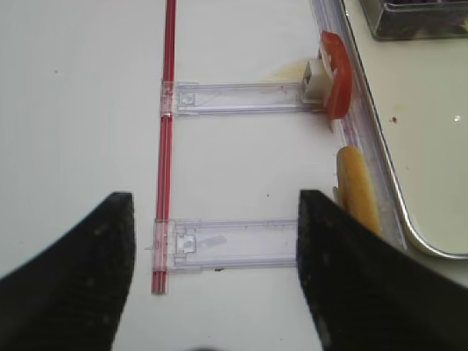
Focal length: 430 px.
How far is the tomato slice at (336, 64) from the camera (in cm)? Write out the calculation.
Physical span ~ 7.5 cm
Edge pixels: (335, 33), (340, 117)
Span in pixels = sqrt((340 - 335)**2 + (117 - 33)**2) = 84 px
Depth = focal length * physical span / span in pixels = 430 * 7.5 / 84 = 38.4 cm
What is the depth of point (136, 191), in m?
0.359
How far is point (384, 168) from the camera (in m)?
0.363
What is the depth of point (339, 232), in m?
0.091
